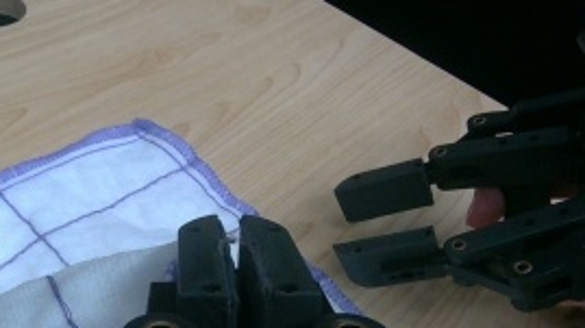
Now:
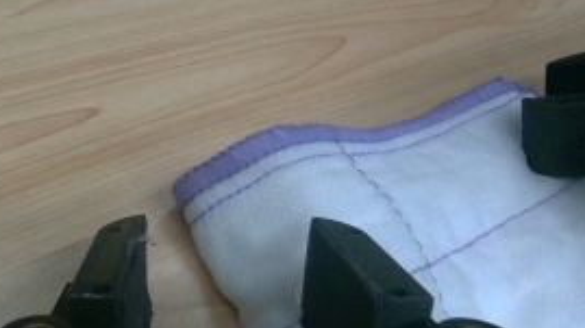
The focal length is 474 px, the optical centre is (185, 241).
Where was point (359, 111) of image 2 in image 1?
[33, 153]
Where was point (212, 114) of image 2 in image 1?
out of view
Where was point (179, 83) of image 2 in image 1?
out of view
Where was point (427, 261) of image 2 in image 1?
[56, 230]
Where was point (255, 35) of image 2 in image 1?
out of view
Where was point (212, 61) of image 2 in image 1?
out of view
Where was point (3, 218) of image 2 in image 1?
out of view
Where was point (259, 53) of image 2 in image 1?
out of view
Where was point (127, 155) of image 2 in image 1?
out of view
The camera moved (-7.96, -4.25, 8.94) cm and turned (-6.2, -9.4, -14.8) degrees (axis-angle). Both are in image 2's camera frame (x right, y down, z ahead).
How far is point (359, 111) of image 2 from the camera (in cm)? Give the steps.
Same point in image 1: (33, 153)
Lens distortion: small
Corrected for the turn = (33, 153) rotated by (6.2, 9.4, 14.8) degrees = (145, 77)
Disparity in x = 145 - 359 = -214 px
Pixels from centre = 145 - 185 = -40 px
Depth = (focal length * move right - pixels from centre * move ahead) / disparity = (474 * (-7.96) - (-40) * 8.94) / (-214) = (-3773.04 - (-357.6)) / (-214) = -3415.44 / (-214) = 16.0 cm
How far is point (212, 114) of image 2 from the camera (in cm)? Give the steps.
Same point in image 1: out of view, so can't triangulate
Estimated depth ≈ 14.6 cm
